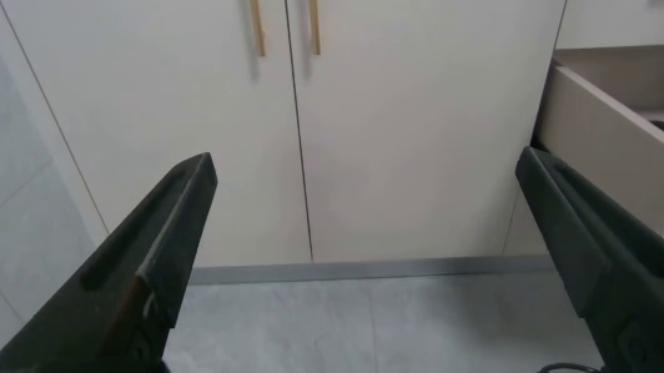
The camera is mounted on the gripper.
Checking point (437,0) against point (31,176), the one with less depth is point (437,0).
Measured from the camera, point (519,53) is 0.621 metres away.
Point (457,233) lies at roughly 0.849 metres from the camera.
